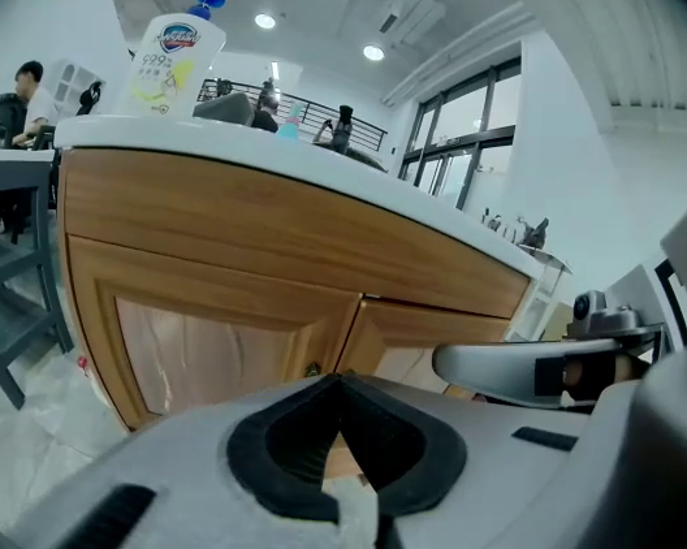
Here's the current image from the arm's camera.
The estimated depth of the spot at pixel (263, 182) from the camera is 11.6 cm.
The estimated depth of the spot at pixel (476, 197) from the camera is 282.3 cm.
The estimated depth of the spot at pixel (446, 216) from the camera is 16.1 cm.
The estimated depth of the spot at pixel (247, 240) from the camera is 12.5 cm.
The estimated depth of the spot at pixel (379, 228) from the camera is 14.8 cm.
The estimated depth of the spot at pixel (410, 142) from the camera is 472.4 cm.
